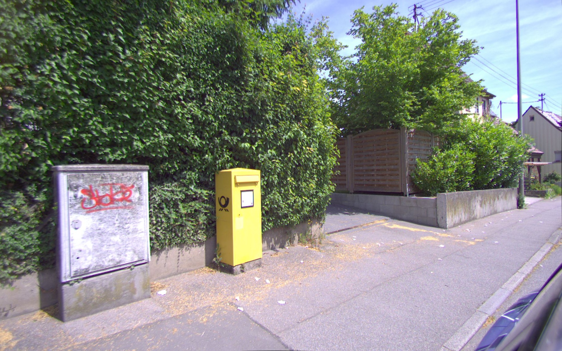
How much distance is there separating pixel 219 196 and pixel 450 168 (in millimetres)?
7163

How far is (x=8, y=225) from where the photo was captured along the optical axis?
2.56 meters

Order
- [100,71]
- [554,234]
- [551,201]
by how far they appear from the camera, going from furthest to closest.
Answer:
[551,201] → [554,234] → [100,71]

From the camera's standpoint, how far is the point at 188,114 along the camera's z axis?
3.54m

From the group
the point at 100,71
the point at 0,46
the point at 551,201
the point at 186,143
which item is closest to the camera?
the point at 0,46

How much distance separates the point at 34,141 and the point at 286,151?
3.23m

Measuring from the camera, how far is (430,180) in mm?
8683

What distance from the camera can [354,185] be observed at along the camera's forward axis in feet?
32.8

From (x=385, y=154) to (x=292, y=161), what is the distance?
5203mm

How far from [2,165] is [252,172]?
2.49 meters

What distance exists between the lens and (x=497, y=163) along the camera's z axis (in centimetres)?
989

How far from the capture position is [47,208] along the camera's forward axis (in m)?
2.70

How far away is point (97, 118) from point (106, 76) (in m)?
0.41

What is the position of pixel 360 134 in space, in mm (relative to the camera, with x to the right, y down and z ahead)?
(2804, -1200, 9752)

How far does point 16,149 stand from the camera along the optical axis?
2.51 metres

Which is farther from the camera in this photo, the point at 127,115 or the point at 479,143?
the point at 479,143

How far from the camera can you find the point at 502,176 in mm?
10780

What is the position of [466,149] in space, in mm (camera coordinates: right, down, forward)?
(6514, -761, 9991)

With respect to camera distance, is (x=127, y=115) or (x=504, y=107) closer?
(x=127, y=115)

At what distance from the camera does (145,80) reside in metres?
3.07

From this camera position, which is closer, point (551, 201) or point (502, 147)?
point (502, 147)

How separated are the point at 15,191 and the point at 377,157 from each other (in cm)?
864

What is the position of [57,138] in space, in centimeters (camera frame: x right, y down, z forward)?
(-207, -31, 274)
